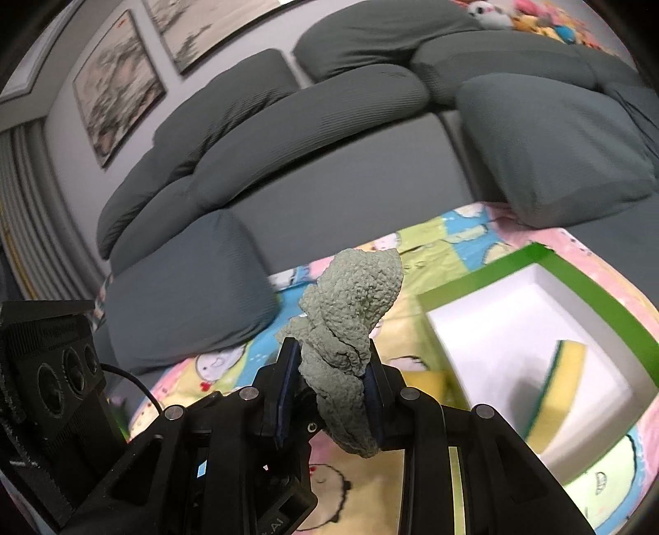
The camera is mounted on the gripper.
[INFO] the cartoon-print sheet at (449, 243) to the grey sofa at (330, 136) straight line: 14.9 inches
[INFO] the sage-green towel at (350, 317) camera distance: 4.0 inches
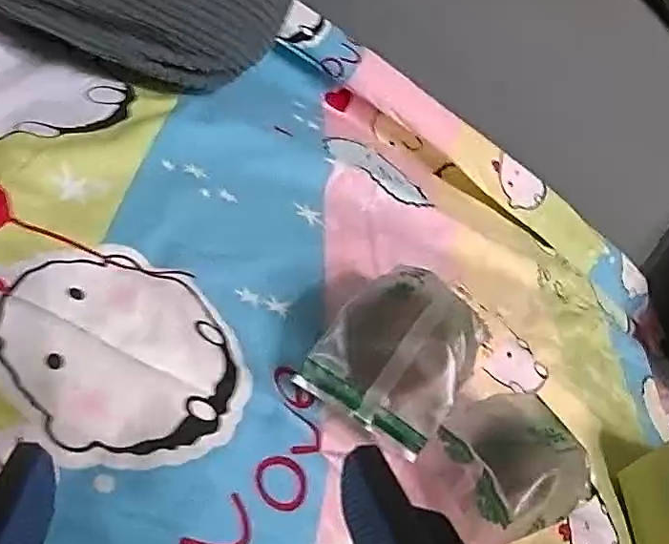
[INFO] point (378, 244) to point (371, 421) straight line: 6.7 inches
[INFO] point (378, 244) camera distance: 15.5 inches
